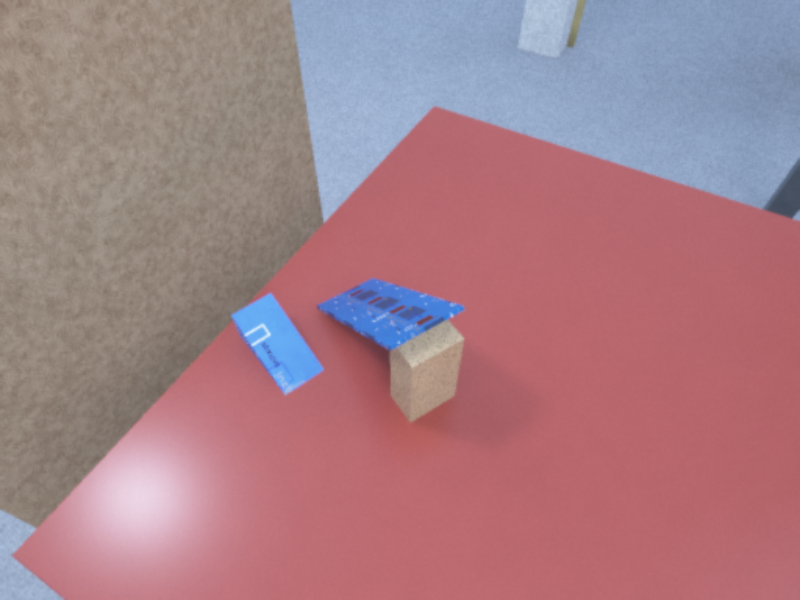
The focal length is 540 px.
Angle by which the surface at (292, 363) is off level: 21 deg
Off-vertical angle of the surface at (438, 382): 0 deg
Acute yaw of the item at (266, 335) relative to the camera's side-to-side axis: 51 deg
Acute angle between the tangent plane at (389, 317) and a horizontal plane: 37 deg
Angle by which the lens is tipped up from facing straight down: 38 deg
